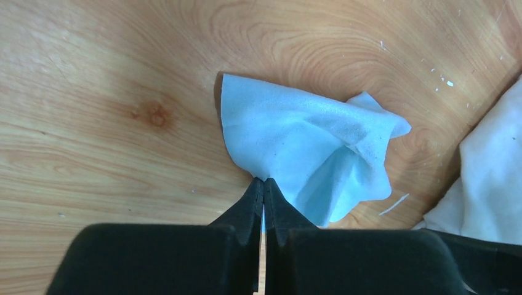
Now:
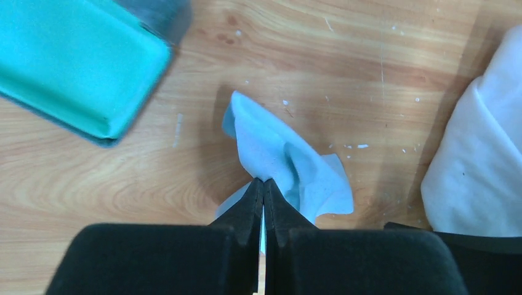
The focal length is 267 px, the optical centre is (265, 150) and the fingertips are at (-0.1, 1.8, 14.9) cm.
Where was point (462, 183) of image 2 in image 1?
[507, 147]
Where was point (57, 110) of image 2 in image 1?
out of view
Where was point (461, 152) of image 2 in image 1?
[520, 118]
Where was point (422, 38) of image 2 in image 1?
out of view
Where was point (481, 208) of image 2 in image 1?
[515, 172]
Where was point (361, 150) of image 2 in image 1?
[447, 88]
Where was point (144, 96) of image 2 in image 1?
out of view
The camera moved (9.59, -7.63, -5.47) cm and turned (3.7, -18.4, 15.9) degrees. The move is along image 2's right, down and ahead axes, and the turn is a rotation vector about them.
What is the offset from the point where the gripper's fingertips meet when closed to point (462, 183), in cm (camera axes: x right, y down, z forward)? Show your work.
In image 1: (507, 147)
Lens distortion: small
Without the rotation = (507, 147) rotated by (-3.7, 18.4, -15.9) degrees = (718, 53)
Parallax in x = 718 - 462 = 256 px
Pixels from centre = 718 - 265 = 453 px
Depth = (focal length · move right - pixels from centre · move ahead) / parallax = (267 · 9.59 - 453 · (-5.47)) / 256 = (2560.53 - (-2477.91)) / 256 = 5038.44 / 256 = 19.7 cm
Right of the camera ≈ 14.8 cm
Down from the camera ≈ 2.5 cm
From the fingertips = (right, down, depth) - fingertips = (14.8, 2.5, 19.7) - (-0.1, 1.8, 14.9) = (14.9, 0.7, 4.8) cm
Would the fingertips close on that exact spot? no
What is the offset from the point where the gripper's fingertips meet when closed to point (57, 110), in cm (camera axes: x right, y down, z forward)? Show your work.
In image 1: out of view, so can't triangulate
Depth by eye ≈ 13.5 cm
Right of the camera ≈ -10.7 cm
Down from the camera ≈ -2.1 cm
From the fingertips = (right, down, depth) - fingertips = (-10.7, -2.1, 13.5) - (-0.1, 1.8, 14.9) = (-10.6, -3.9, -1.4) cm
Would the fingertips close on that exact spot? no
